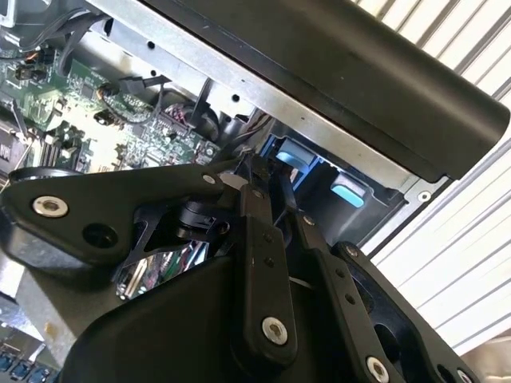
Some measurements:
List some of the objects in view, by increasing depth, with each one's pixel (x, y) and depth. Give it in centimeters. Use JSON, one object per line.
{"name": "black cable", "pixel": [46, 33], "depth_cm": 16.5}
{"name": "black cable", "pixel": [78, 21], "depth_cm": 17.5}
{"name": "black cable", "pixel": [157, 108], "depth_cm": 29.2}
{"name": "green circuit board", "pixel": [73, 98], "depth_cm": 30.8}

